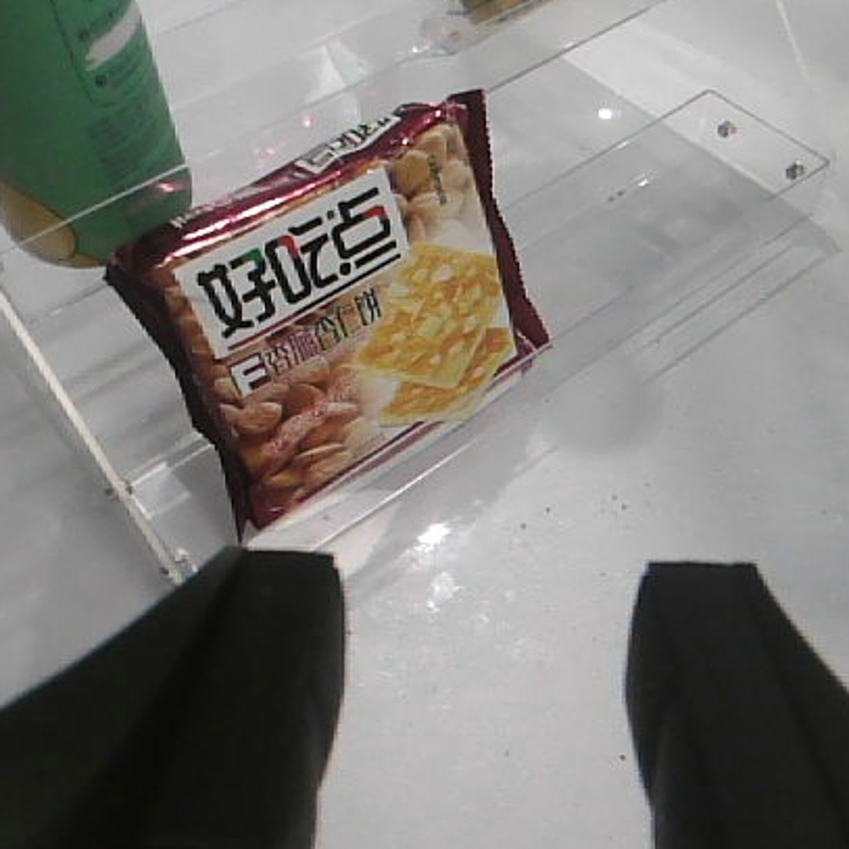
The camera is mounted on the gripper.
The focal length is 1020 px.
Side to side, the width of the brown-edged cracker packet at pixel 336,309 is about 134 millimeters.
